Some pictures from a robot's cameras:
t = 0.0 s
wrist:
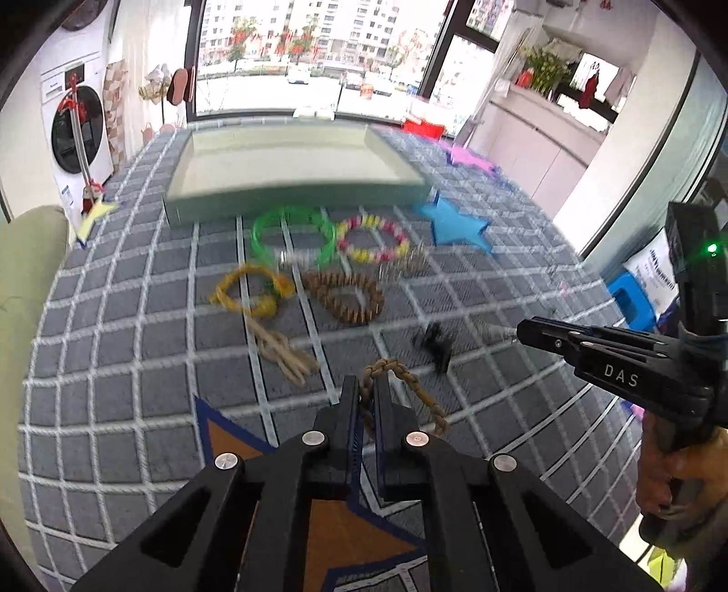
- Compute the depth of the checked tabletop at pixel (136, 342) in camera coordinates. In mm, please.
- 148 millimeters
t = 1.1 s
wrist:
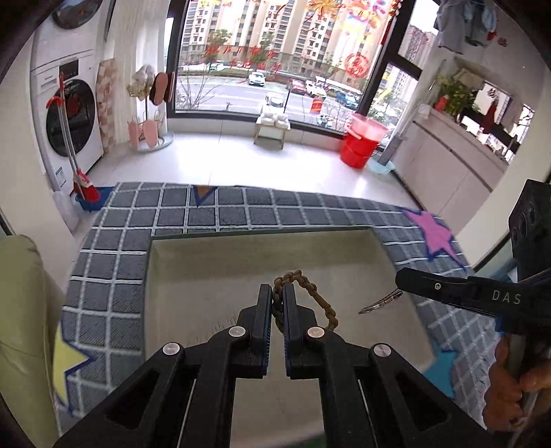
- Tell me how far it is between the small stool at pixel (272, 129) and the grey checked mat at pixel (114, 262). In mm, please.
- 1667 millimeters
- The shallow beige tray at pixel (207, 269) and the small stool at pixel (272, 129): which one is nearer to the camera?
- The shallow beige tray
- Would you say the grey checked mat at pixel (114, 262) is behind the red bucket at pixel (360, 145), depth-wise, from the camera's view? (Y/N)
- N
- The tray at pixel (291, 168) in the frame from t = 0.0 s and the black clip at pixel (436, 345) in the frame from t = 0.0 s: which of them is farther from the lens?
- The tray
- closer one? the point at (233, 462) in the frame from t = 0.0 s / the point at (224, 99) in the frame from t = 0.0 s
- The point at (233, 462) in the frame from t = 0.0 s
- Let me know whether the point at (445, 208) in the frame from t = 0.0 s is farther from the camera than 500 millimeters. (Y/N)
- N
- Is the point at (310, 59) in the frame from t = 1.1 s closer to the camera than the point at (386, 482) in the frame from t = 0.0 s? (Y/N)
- N
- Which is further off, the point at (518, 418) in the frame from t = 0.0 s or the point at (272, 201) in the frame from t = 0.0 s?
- The point at (272, 201) in the frame from t = 0.0 s
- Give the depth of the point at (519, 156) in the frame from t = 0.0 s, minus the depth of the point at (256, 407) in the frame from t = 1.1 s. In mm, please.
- 1359 millimeters
